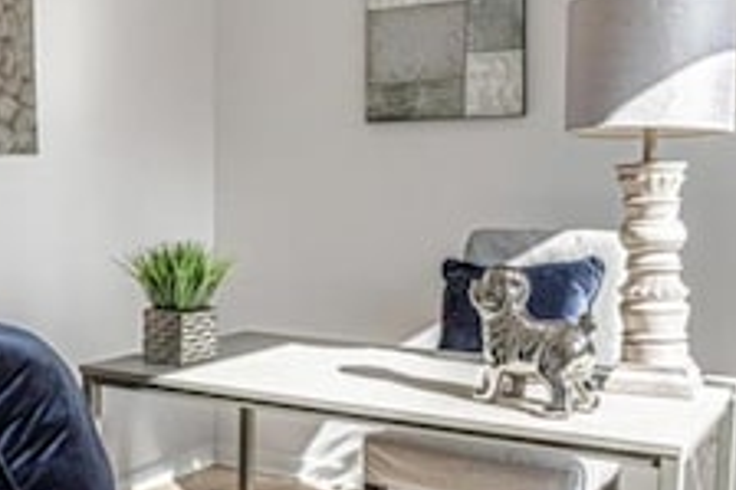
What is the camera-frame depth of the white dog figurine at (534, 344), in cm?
175.9
